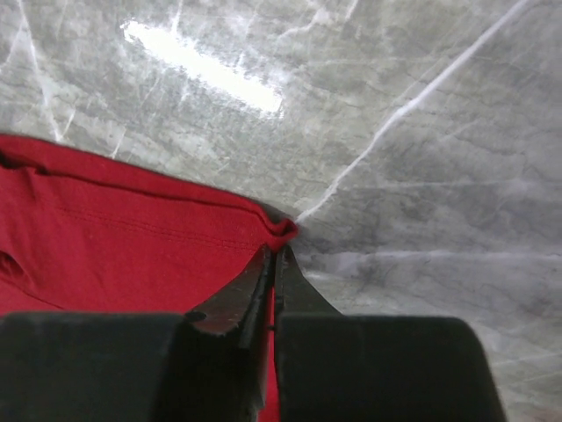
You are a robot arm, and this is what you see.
more remote of the spot at (378, 32) and the spot at (225, 272) ... The spot at (225, 272)
d(the spot at (436, 157), the spot at (168, 244)) ... 0.12 m
real distance the spot at (378, 32) to the spot at (225, 272) ... 0.12 m
the spot at (436, 157) depth value ... 0.11 m
greater camera distance (the spot at (234, 112), the spot at (362, 375)) ... The spot at (234, 112)
the spot at (168, 244) range from camera ... 0.17 m
